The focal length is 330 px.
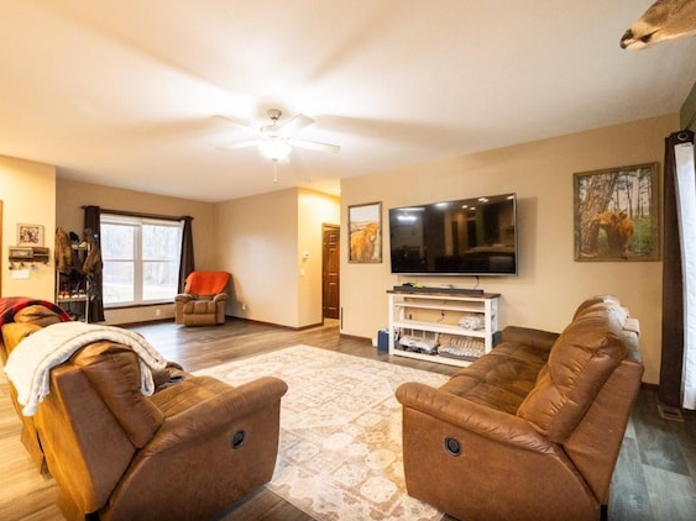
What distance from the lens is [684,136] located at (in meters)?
2.70

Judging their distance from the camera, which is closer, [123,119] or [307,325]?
[123,119]

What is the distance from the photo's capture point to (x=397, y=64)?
2.40 meters

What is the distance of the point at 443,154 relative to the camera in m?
4.43

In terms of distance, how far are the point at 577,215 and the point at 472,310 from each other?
59.5 inches

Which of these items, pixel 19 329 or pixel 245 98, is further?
pixel 245 98

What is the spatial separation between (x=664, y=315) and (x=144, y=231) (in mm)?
7882

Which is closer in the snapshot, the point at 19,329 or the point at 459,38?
the point at 19,329

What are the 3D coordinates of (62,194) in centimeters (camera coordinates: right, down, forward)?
(-480, -111, 552)

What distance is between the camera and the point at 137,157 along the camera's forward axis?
174 inches

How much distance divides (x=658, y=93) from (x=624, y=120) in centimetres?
54

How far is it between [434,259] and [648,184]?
223 centimetres

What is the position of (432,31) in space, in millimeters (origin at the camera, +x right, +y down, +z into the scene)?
(517, -1414, 2077)

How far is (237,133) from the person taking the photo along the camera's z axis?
11.9 ft

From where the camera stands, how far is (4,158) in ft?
14.1

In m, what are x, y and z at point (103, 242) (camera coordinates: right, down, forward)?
(-4.57, -0.33, 6.14)

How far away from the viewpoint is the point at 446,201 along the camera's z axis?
14.4ft

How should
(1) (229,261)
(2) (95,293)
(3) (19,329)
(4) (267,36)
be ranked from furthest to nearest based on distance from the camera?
1. (1) (229,261)
2. (2) (95,293)
3. (4) (267,36)
4. (3) (19,329)

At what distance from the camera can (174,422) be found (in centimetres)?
141

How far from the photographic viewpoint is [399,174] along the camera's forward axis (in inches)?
196

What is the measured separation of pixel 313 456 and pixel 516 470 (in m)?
1.24

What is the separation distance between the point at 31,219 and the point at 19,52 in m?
3.28

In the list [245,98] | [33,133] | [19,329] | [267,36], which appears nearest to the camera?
[19,329]
